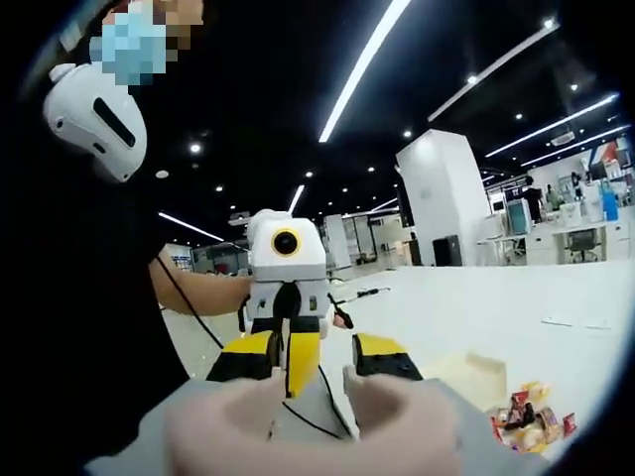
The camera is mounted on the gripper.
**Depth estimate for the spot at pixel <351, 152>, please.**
344.6 centimeters

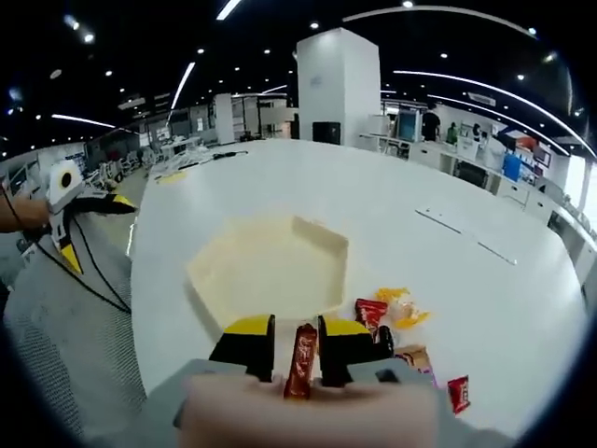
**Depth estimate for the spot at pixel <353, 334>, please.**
8.1 centimeters

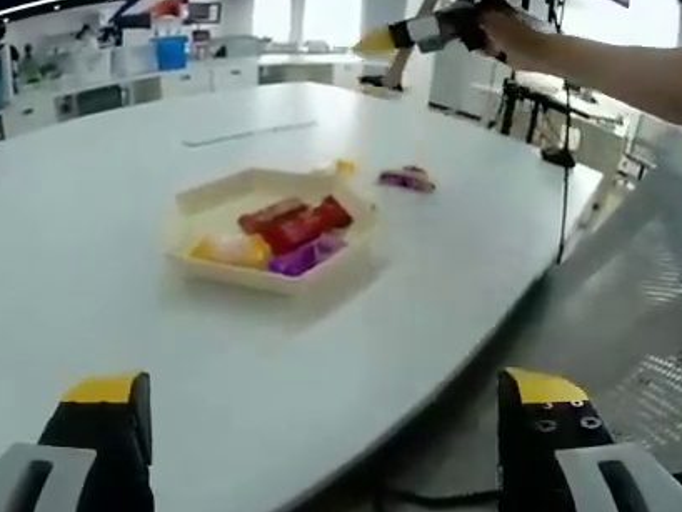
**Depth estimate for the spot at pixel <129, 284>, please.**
26.7 centimeters

